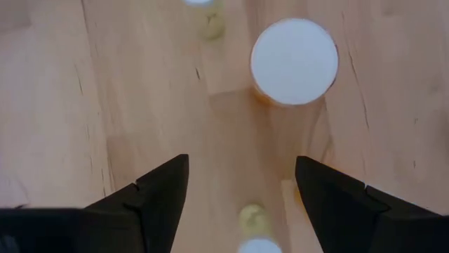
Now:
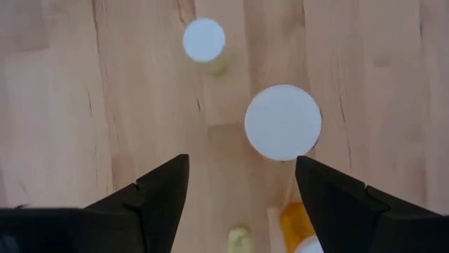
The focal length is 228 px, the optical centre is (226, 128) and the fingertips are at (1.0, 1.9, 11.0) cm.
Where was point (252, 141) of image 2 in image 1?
[260, 87]
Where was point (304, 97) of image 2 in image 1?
[315, 29]
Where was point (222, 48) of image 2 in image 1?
out of view
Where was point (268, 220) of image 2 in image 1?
[283, 194]
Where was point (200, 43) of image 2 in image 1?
out of view
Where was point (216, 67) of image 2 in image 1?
[214, 31]
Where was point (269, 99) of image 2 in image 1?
[276, 36]
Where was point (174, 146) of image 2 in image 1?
[175, 123]
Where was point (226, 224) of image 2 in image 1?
[236, 201]
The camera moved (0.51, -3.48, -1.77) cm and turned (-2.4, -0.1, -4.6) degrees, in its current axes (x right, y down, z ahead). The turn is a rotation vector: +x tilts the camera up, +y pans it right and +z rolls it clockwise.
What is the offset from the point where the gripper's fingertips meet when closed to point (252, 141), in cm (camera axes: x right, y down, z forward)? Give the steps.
Same point in image 1: (260, 87)
Lens distortion: small
Corrected for the turn = (260, 87) rotated by (2.4, 0.1, 4.6) degrees = (264, 80)
Shift in y = 80 - 141 = -61 px
Pixels from centre = 80 - 128 = -48 px
Depth = (focal length × move down - pixels from centre × move ahead) / shift = (228 × (-3.48) - (-48) × (-1.77)) / (-61) = (-793.44 - 84.96) / (-61) = -878.4 / (-61) = 14.4 cm
Right of the camera = (x - centre x) × depth / focal length = (252 - 226) × 14.4 / 228 = 1.6 cm
Down from the camera = (y - centre y) × depth / focal length = (141 - 128) × 14.4 / 228 = 0.8 cm
Offset = (right, down, depth) - fingertips = (1.6, 0.8, 14.4) - (1.0, 1.9, 11.0) = (0.6, -1.1, 3.4) cm
Would closing now pinch that exact spot? no
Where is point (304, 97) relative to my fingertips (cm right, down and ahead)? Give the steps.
Same point in image 1: (315, 29)
Lens distortion: small
Corrected for the turn = (315, 29) rotated by (2.4, 0.1, 4.6) degrees = (325, 25)
Shift in y = 25 - 97 = -72 px
Pixels from centre = 25 - 128 = -103 px
Depth = (focal length × move down - pixels from centre × move ahead) / shift = (228 × (-3.48) - (-103) × (-1.77)) / (-72) = (-793.44 - 182.31) / (-72) = -975.75 / (-72) = 13.6 cm
Right of the camera = (x - centre x) × depth / focal length = (304 - 226) × 13.6 / 228 = 4.7 cm
Down from the camera = (y - centre y) × depth / focal length = (97 - 128) × 13.6 / 228 = -1.8 cm
Offset = (right, down, depth) - fingertips = (4.7, -1.8, 13.6) - (1.0, 1.9, 11.0) = (3.7, -3.7, 2.6) cm
Would closing now pinch that exact spot? no
